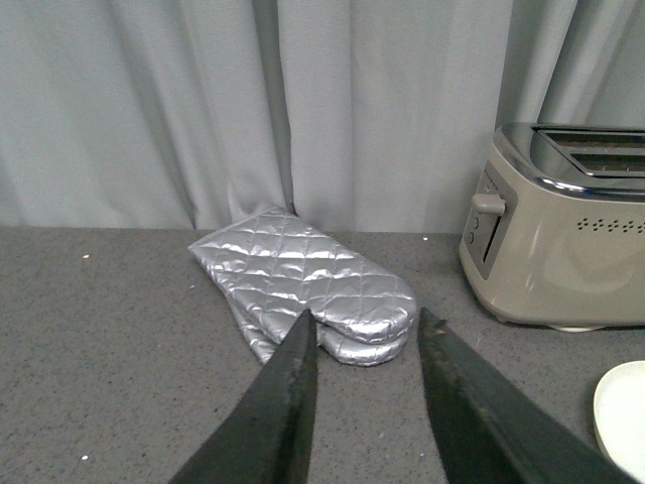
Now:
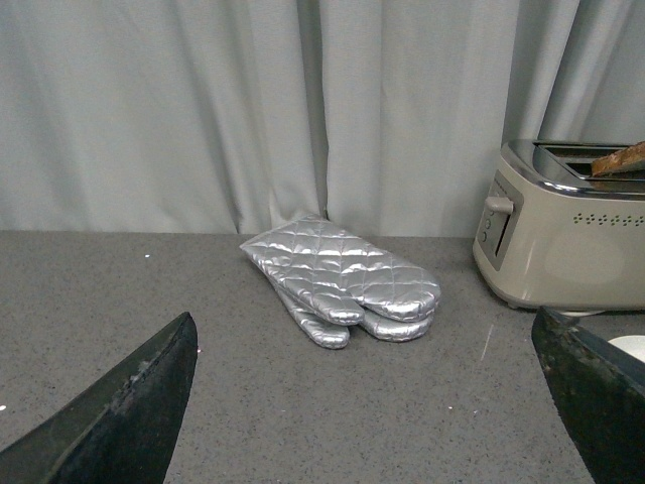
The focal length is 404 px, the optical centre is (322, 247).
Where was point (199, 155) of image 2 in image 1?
[140, 140]
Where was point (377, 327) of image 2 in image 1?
[339, 349]
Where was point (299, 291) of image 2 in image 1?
[249, 306]
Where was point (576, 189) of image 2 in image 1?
[582, 188]
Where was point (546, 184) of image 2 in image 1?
[545, 181]
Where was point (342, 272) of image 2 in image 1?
[304, 280]
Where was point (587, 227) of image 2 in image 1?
[593, 234]
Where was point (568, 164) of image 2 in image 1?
[573, 155]
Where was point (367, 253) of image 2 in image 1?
[335, 256]
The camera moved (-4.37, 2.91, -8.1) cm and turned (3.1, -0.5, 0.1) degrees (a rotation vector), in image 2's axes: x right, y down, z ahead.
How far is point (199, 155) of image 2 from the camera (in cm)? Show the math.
Match in image 1: (140, 140)
Lens distortion: small
Corrected for the turn = (140, 140) rotated by (-3.1, 0.5, -0.1) degrees = (146, 164)
Disparity in x = 146 - 199 = -53 px
Pixels from centre = 146 - 322 = -176 px
Depth = (focal length * move right - pixels from centre * move ahead) / disparity = (404 * (-4.37) - (-176) * (-8.1)) / (-53) = (-1765.48 - 1425.6) / (-53) = -3191.08 / (-53) = 60.2 cm
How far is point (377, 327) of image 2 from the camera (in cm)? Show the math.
Match in image 1: (339, 349)
Lens distortion: small
Corrected for the turn = (339, 349) rotated by (-3.1, 0.5, -0.1) degrees = (343, 373)
Disparity in y = 373 - 327 = 46 px
Pixels from centre = 373 - 247 = 126 px
Depth = (focal length * move down - pixels from centre * move ahead) / disparity = (404 * 2.91 - 126 * (-8.1)) / 46 = (1175.64 - (-1020.6)) / 46 = 2196.24 / 46 = 47.7 cm
